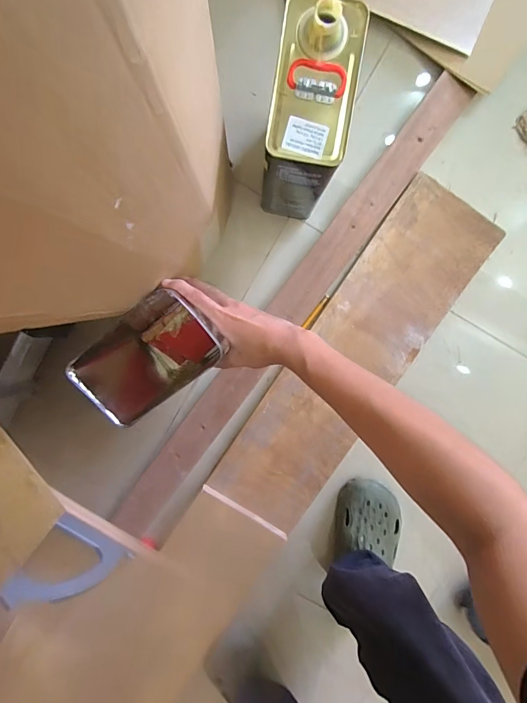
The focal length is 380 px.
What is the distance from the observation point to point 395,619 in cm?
43.7

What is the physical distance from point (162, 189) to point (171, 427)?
1.689 ft

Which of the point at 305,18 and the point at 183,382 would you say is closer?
the point at 305,18

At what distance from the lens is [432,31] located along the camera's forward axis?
2.046ft

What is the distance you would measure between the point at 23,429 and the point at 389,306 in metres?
0.666

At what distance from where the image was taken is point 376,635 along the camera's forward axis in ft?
1.546

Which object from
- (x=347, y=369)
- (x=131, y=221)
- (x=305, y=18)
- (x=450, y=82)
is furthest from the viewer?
(x=450, y=82)

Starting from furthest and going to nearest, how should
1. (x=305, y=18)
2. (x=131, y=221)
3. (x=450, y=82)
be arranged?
(x=450, y=82) > (x=305, y=18) > (x=131, y=221)

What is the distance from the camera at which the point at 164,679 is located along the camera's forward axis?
71.4 cm

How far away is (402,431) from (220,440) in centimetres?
44.8

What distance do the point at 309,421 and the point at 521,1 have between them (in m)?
0.756

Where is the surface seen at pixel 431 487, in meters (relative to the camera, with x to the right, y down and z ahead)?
(0.119, 0.097, 0.270)

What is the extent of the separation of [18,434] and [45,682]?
1.155ft

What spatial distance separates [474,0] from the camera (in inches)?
23.88

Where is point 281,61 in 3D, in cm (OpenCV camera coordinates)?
(1.9, -30.9, 40.5)

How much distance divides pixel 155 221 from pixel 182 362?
40.3cm

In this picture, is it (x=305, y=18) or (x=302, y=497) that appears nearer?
(x=305, y=18)

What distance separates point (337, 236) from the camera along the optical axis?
2.122 ft

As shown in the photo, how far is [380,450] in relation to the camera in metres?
0.318

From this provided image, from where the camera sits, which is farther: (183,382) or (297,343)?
(183,382)

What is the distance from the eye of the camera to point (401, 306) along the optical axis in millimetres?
664

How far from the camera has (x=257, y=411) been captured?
2.232 feet

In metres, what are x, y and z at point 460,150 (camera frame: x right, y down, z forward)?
(0.341, -0.347, 0.658)
